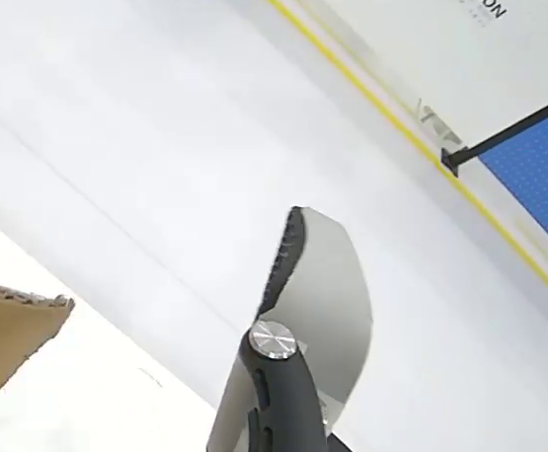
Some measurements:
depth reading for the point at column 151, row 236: 1.36m
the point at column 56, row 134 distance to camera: 1.28m
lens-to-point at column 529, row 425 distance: 2.34m
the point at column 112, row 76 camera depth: 1.51m
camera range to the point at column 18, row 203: 1.10m
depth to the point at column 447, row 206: 2.72m
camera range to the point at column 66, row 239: 1.16m
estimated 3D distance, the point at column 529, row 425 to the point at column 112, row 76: 2.25m
